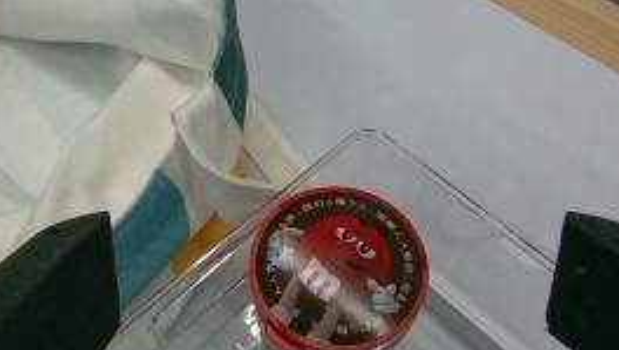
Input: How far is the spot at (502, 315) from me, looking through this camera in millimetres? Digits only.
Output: 253
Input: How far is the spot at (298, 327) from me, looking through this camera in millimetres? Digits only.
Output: 169
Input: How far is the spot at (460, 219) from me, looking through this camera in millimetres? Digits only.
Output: 283
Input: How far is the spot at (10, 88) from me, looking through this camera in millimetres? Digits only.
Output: 324
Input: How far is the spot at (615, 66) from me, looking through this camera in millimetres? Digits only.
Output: 376
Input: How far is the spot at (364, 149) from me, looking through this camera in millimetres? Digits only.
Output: 308
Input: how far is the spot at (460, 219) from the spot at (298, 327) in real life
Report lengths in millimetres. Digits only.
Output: 146
